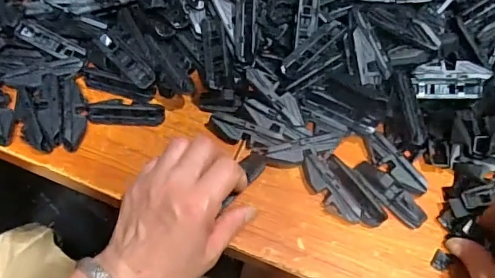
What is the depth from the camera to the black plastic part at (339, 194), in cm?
40.2
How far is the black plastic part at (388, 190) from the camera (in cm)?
40.6
